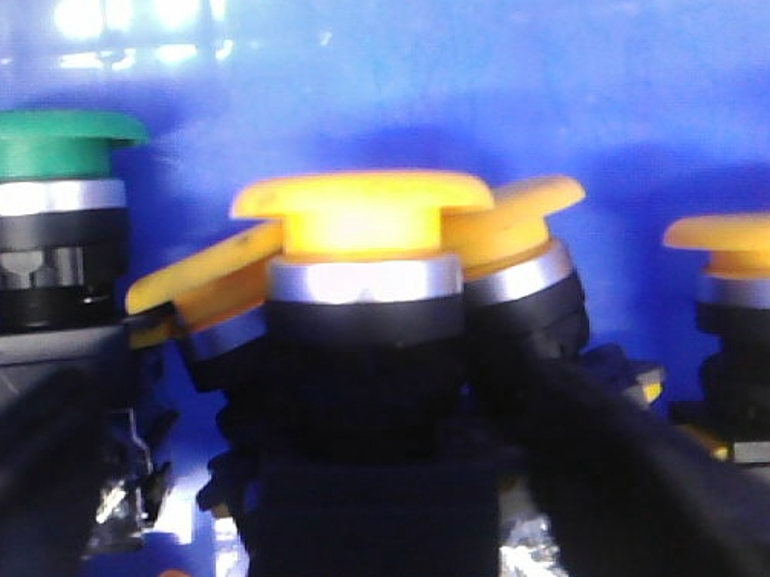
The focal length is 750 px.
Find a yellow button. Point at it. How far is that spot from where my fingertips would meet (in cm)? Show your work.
Where the fingertips would meet: at (306, 461), depth ≈ 11.6 cm
Yellow button: at (343, 216), depth ≈ 10.0 cm
Ahead = object depth − fingertip depth = 10.0 − 11.6 = -1.6 cm
Right of the fingertips ≈ 0.5 cm
Down from the fingertips ≈ -3.7 cm
Distance = √(ahead² + right² + down²) = √((-1.6)² + 0.5² + (-3.7)²) = 4.1 cm
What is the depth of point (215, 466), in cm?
13.3
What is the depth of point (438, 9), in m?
0.155
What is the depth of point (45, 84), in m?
0.158
